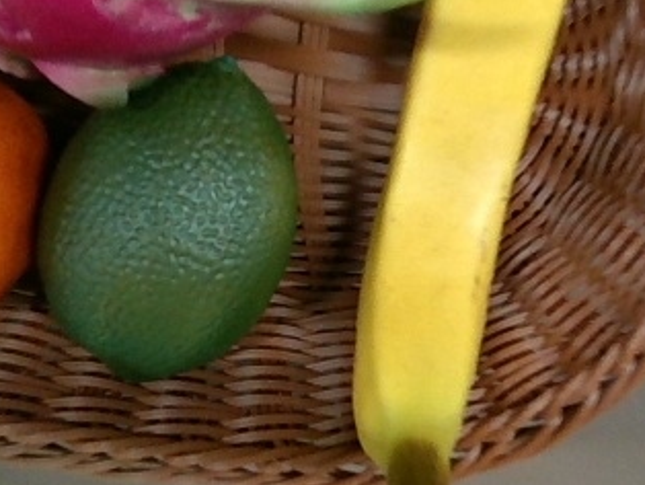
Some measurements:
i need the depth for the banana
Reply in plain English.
7.7in from the camera.
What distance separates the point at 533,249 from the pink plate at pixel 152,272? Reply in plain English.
There isn't a pink plate in this view.
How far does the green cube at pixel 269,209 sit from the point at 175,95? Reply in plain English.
This image doesn't seem to have a green cube in it.
